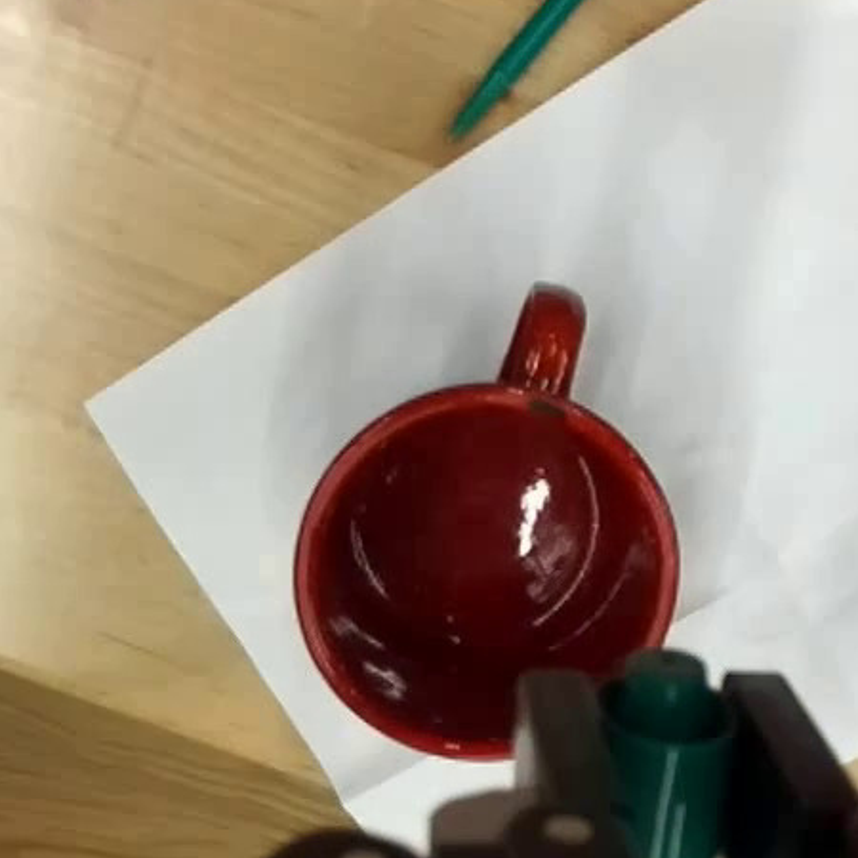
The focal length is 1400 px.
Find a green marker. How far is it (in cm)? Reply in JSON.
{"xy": [670, 792], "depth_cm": 15.6}
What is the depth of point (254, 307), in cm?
39.1
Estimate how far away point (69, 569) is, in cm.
41.3
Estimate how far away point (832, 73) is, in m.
0.375
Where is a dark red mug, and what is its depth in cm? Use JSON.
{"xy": [490, 546], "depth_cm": 38.9}
